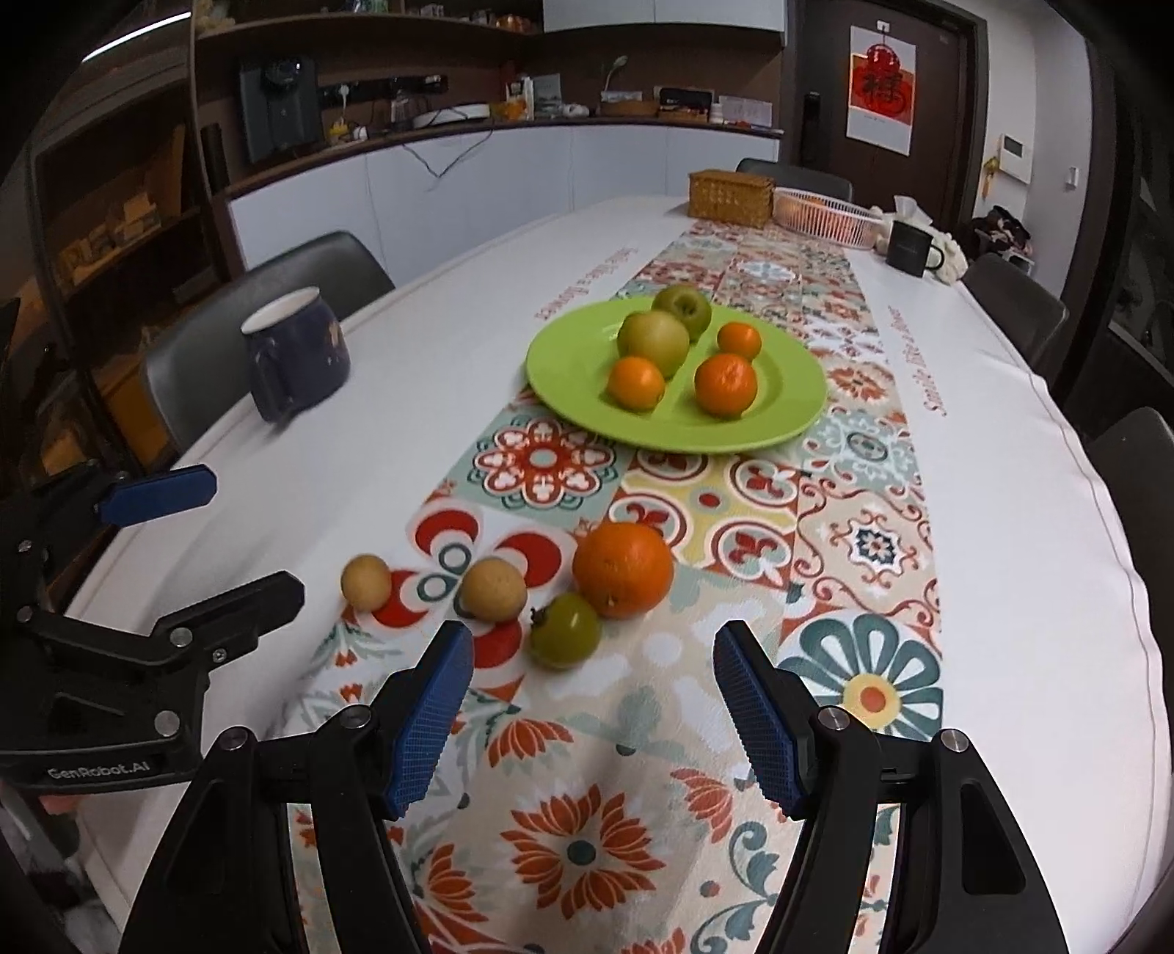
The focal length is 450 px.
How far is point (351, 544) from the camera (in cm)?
22.6
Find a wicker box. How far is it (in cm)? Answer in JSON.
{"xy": [731, 195], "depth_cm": 69.2}
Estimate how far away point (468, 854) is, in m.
0.12
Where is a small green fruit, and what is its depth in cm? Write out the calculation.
Position in the image: (566, 630)
Edges: (541, 609), (583, 660)
Span in the image = sqrt((583 - 541)**2 + (660 - 609)**2) = 66 px
Actual span ~ 2.6 cm
Distance from the camera = focal length * actual span / span in the image = 450 * 2.6 / 66 = 17.7 cm
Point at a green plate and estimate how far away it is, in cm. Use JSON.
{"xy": [797, 412], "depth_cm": 26.5}
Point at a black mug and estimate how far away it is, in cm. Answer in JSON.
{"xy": [910, 250], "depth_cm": 58.6}
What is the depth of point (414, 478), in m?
0.26
